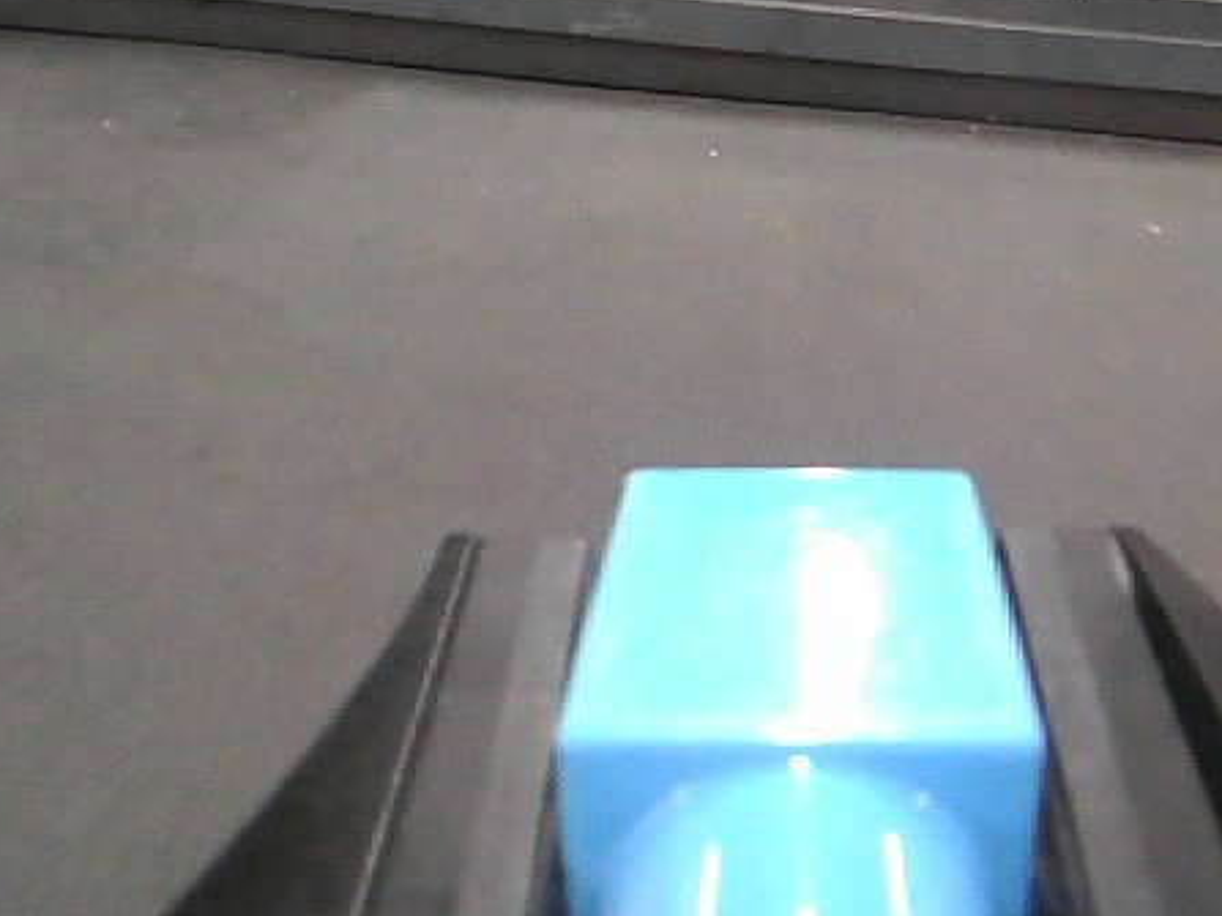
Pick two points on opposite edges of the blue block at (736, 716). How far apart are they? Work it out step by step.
True size ≈ 3.1 cm
Edges: (561, 716), (1042, 716)
Size in the image = 1042 - 561 = 481 px
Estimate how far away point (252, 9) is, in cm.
102.2
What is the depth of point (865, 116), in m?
1.017
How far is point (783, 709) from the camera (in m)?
0.088
